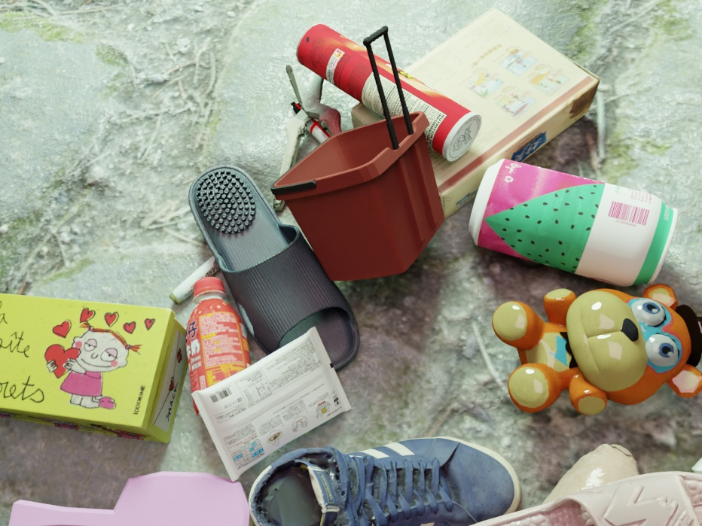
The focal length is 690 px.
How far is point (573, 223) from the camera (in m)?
0.608
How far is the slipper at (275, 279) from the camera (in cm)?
69.7
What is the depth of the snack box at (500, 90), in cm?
74.9
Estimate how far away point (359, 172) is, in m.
0.581
